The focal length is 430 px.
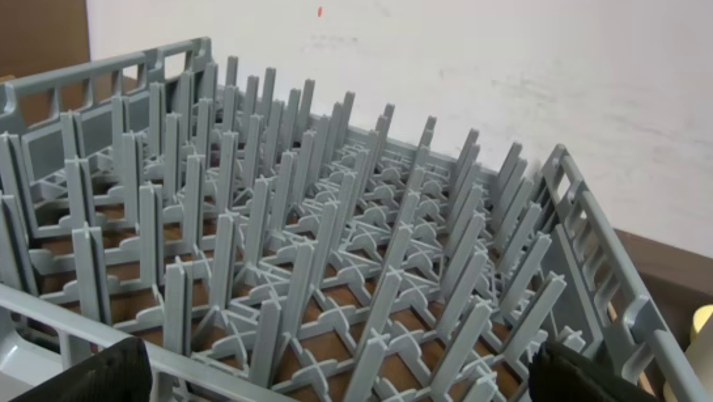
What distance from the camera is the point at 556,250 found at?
1.336 ft

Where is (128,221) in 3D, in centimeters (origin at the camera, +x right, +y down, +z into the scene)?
(-18.9, 1.7, 34.4)

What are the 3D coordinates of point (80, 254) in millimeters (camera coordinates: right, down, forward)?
(-146, 28, 217)

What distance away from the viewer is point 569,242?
394 mm

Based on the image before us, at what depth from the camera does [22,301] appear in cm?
16.2

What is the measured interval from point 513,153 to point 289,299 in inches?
14.75

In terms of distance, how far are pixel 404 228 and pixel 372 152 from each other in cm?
15.4

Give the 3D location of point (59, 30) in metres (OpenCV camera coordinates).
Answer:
(-0.416, -0.238, 0.580)

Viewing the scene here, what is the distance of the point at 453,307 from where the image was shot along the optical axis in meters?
0.310

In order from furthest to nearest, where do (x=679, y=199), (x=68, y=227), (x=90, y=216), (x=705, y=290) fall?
(x=679, y=199) → (x=705, y=290) → (x=68, y=227) → (x=90, y=216)

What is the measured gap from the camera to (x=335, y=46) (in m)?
0.569

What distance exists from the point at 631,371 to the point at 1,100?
0.475 meters

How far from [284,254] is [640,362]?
25.4cm

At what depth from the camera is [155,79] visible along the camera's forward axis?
18.59 inches

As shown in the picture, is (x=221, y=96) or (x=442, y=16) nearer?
(x=442, y=16)

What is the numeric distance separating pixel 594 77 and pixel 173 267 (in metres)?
0.530

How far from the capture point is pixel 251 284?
1.066 ft

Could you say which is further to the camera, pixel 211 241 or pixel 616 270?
pixel 211 241

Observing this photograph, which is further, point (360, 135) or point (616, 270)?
point (360, 135)

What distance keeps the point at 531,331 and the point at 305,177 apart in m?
0.249

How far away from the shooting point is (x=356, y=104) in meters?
0.596

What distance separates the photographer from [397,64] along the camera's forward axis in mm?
565

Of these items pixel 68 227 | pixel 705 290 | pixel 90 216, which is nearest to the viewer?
pixel 90 216
